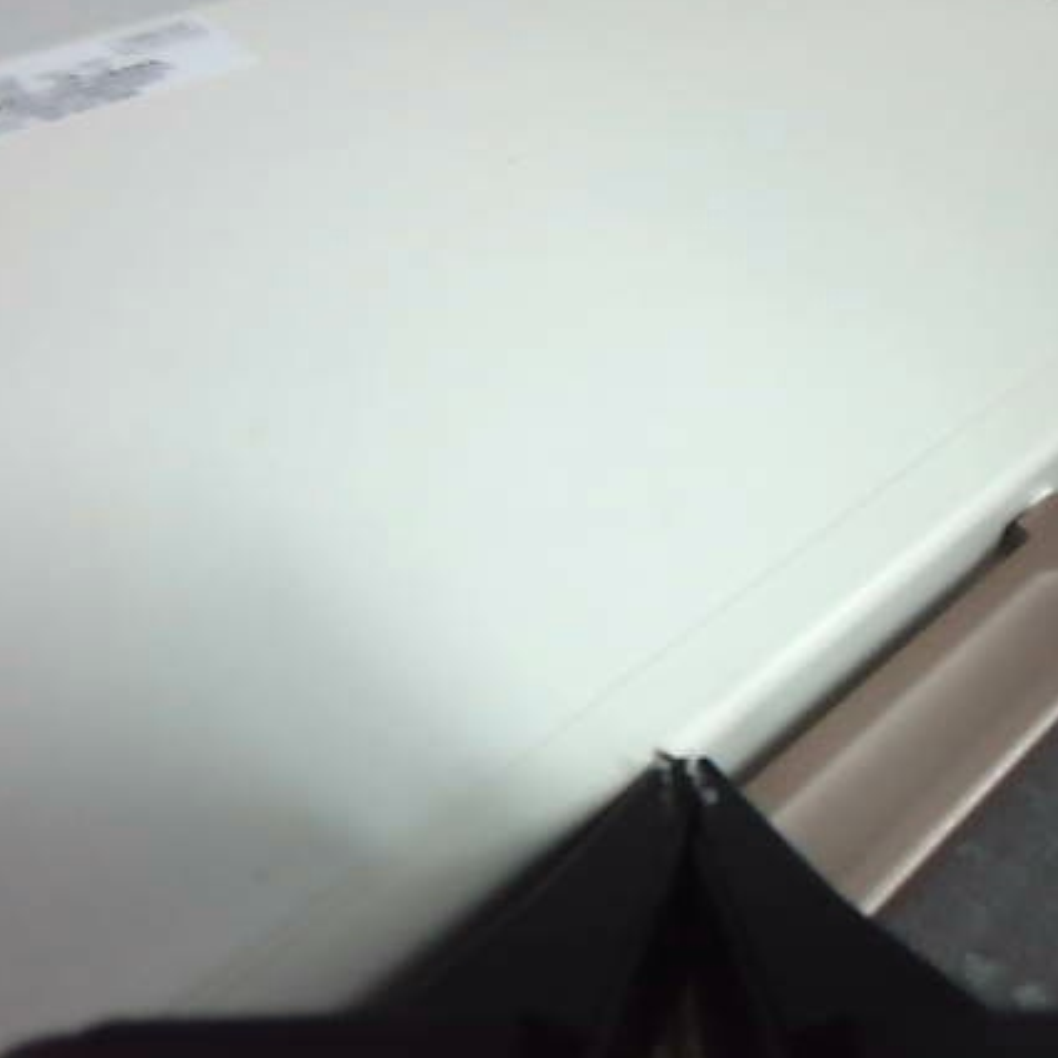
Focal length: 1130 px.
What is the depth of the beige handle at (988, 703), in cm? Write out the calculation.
True span: about 2.3 cm
Edges: (919, 634), (1031, 746)
Span in the image = sqrt((1031 - 919)^2 + (746 - 634)^2) = 158 px
Depth = focal length * true span / span in the image = 1130 * 2.3 / 158 = 16.4 cm
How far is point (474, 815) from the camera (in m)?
0.128
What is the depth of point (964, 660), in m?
0.167
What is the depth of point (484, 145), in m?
0.223
